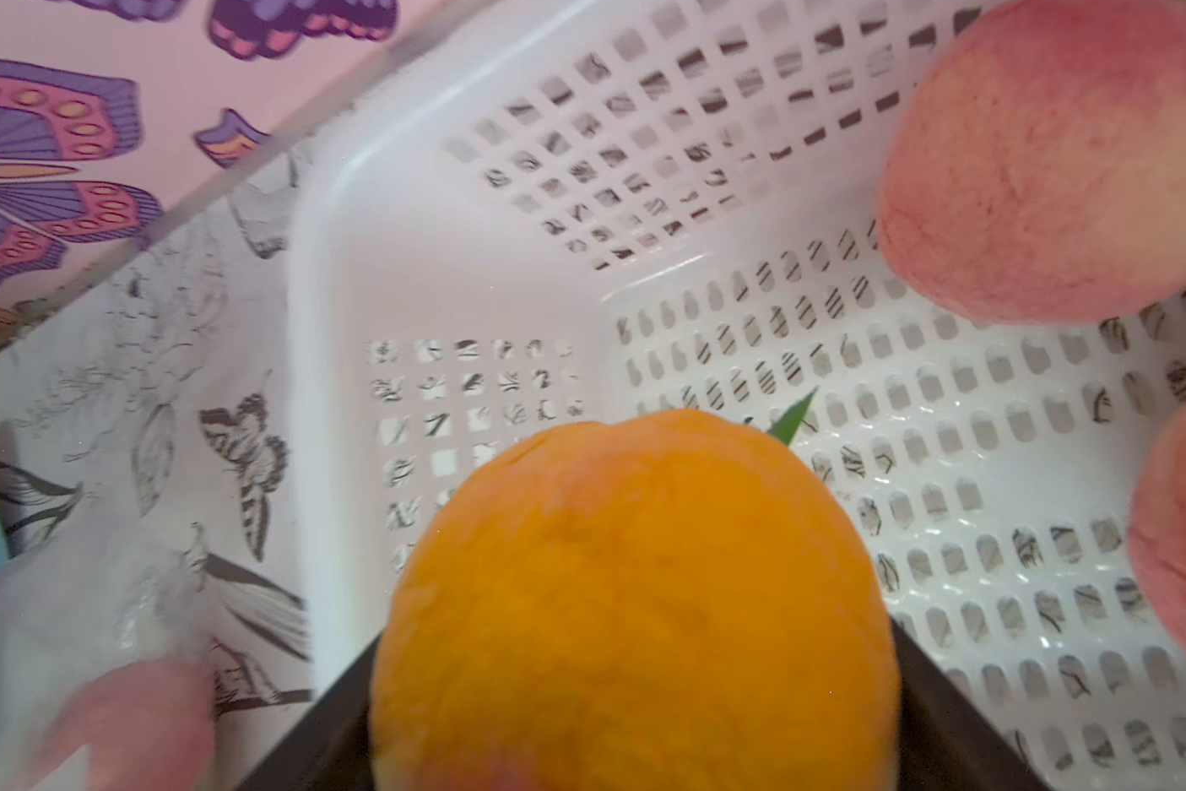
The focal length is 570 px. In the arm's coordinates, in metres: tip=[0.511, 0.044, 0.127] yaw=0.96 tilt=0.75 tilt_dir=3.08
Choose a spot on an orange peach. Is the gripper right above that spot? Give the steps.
Orange peach: at (632, 571)
Where the gripper would land: (642, 648)
Gap right in the picture ~ 0.013 m
Gap up in the picture ~ 0.019 m
Picture right, in the arm's axes = (cos(yaw), sin(yaw)) = (cos(0.96), sin(0.96)) = (0.574, 0.819)
Picture up, in the arm's axes = (-sin(yaw), cos(yaw)) = (-0.819, 0.574)
Move = gap right * picture right + gap up * picture up = 0.013 * (0.574, 0.819) + 0.019 * (-0.819, 0.574) = (-0.008, 0.022) m
New position = tip + move = (0.511, 0.044) + (-0.008, 0.022) = (0.503, 0.066) m
Length of the move = sqrt((-0.008)**2 + 0.022**2) = 0.023 m
Lined up (within 0.02 m)? 0.023 >= 0.02, so no
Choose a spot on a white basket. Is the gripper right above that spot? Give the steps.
White basket: at (320, 316)
Where the gripper would land: (642, 648)
Gap right in the picture ~ -0.097 m
Gap up in the picture ~ 0.059 m
Picture right, in the arm's axes = (cos(yaw), sin(yaw)) = (cos(0.96), sin(0.96)) = (0.574, 0.819)
Picture up, in the arm's axes = (-sin(yaw), cos(yaw)) = (-0.819, 0.574)
Move = gap right * picture right + gap up * picture up = -0.097 * (0.574, 0.819) + 0.059 * (-0.819, 0.574) = (-0.104, -0.046) m
New position = tip + move = (0.511, 0.044) + (-0.104, -0.046) = (0.407, -0.002) m
Length of the move = sqrt((-0.104)**2 + (-0.046)**2) = 0.114 m
Lined up (within 0.02 m)? 0.114 >= 0.02, so no
